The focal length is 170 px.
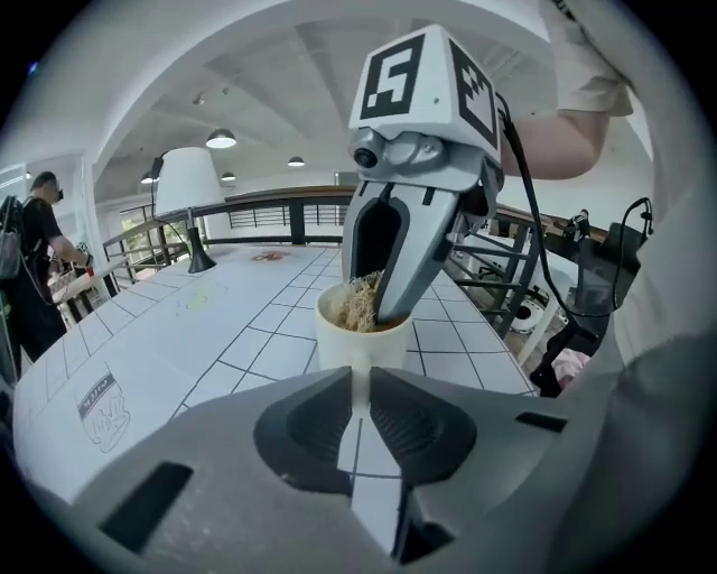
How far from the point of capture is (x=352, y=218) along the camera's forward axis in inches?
5.92

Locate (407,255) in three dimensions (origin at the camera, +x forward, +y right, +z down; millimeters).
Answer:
(106, 31, -19)

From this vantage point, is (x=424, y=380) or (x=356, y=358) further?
(x=356, y=358)

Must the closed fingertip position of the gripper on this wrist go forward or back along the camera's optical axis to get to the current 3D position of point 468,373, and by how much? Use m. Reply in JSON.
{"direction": "forward", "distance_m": 0.060}

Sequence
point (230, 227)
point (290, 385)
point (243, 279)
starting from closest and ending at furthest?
point (290, 385) → point (243, 279) → point (230, 227)

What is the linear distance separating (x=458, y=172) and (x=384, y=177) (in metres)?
0.057

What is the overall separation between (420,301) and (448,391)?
0.275 m

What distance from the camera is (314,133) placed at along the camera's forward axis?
4441 mm

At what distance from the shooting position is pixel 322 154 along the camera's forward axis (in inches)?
191.21

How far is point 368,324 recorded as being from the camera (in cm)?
12.1

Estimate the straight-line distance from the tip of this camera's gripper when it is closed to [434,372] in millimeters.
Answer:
115

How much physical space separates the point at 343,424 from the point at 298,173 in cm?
678.0

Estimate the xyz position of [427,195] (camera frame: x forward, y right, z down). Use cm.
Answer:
(9.7, 4.3, -5.7)

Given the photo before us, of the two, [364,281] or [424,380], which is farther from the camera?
[364,281]

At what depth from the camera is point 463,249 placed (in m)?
0.760

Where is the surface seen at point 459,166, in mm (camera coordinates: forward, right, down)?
(76, 57, -67)

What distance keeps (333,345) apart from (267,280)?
0.333 meters

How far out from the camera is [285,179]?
17.033 feet

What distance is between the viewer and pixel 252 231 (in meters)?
6.207

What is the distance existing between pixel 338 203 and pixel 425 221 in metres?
0.720

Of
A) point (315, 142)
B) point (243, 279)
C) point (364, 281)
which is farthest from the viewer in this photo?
point (315, 142)

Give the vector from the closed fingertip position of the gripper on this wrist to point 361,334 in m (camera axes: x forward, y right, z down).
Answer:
(-0.006, -0.007, -0.022)

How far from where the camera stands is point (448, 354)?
19.9cm

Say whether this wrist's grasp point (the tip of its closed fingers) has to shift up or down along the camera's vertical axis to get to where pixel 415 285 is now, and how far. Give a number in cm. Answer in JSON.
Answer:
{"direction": "up", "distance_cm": 5.3}

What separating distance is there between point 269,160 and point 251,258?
21.642 feet

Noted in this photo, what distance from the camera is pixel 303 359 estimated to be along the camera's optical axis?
191 millimetres
